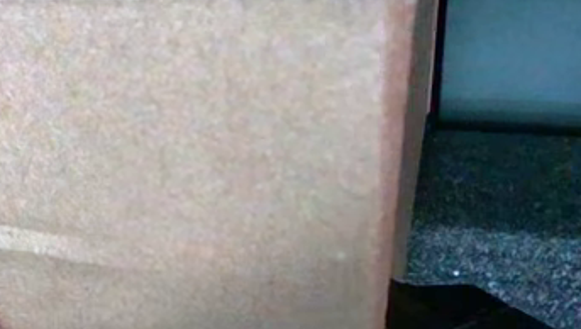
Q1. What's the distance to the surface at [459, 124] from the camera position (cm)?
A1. 37.6

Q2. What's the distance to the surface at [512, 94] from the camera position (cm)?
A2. 36.4

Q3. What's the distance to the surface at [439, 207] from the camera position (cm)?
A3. 31.6

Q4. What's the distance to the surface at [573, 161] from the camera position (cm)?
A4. 34.6

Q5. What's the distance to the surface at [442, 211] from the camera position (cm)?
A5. 31.4

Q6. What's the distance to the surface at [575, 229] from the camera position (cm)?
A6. 29.7

